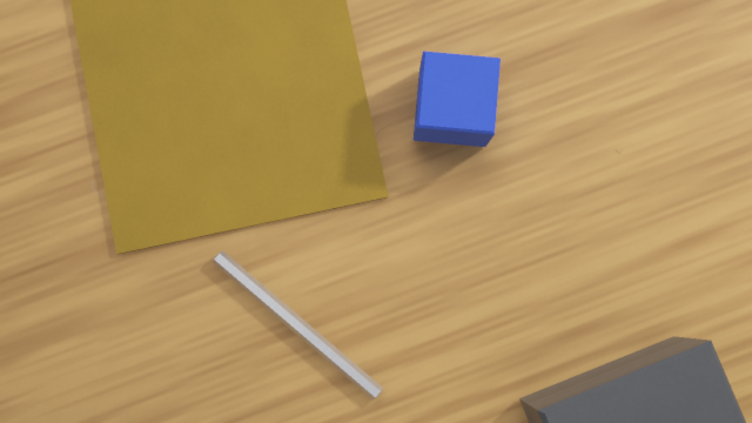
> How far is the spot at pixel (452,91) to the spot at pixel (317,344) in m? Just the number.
0.095
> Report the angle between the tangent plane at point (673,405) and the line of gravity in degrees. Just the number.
90
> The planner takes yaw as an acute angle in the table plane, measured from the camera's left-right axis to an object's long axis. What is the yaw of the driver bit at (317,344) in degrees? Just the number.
40
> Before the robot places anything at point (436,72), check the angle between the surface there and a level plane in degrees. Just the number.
0
